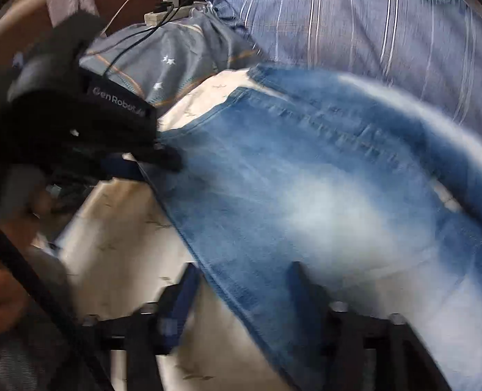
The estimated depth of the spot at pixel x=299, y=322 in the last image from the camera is 9.4cm.
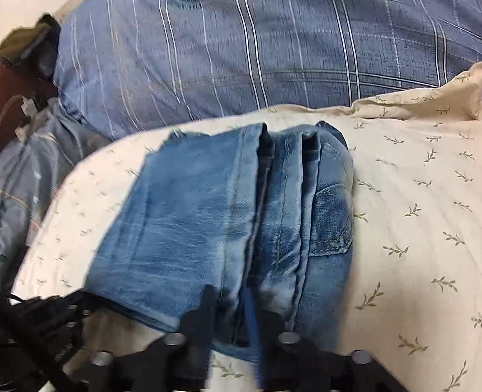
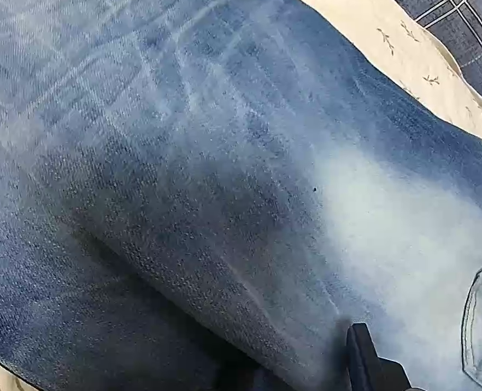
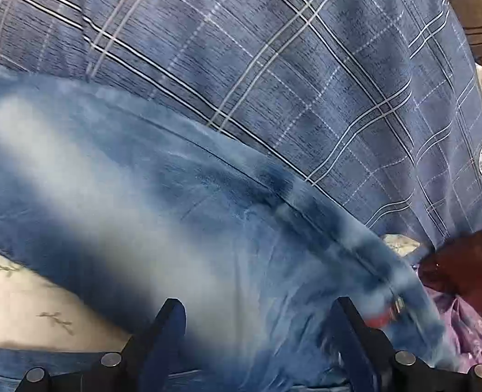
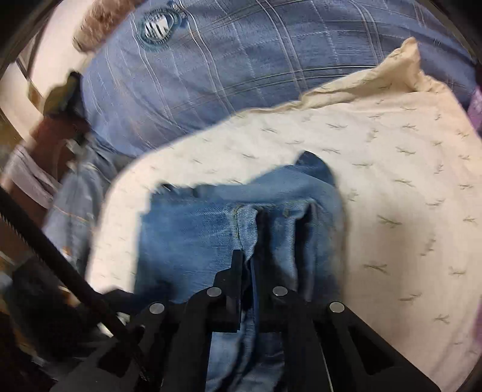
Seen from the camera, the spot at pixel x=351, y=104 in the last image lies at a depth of 24.3cm.
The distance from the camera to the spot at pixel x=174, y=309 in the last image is 6.9cm.
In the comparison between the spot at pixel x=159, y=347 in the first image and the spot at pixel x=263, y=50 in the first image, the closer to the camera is the spot at pixel x=159, y=347 in the first image.
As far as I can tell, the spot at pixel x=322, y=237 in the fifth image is 13.1cm from the camera.
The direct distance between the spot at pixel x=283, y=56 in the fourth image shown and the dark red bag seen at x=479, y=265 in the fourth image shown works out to 56.6cm.
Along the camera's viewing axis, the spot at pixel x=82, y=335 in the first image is 5.1cm out.
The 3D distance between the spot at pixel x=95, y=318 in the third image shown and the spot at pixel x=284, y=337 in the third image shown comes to 5.9cm.
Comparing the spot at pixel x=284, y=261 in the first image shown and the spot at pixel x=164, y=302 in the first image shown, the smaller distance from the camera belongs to the spot at pixel x=164, y=302 in the first image shown.
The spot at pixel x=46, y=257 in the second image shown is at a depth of 27.8cm.
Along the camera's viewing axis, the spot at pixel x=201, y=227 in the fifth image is 16.2cm out.
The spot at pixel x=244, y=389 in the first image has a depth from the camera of 7.9cm.
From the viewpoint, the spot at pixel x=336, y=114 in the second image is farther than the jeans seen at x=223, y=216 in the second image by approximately 19.2cm.
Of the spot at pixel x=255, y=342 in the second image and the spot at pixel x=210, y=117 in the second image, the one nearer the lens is the spot at pixel x=255, y=342 in the second image.
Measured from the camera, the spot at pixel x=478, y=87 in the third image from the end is 38.0cm away.
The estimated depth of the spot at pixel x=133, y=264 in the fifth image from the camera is 27.7cm.
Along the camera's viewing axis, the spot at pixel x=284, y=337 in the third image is 9.9cm out.
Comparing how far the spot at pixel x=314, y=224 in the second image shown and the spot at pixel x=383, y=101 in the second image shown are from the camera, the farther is the spot at pixel x=383, y=101 in the second image shown.
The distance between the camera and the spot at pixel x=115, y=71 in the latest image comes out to 34.0cm.
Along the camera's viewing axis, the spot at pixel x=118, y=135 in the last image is 49.3cm out.
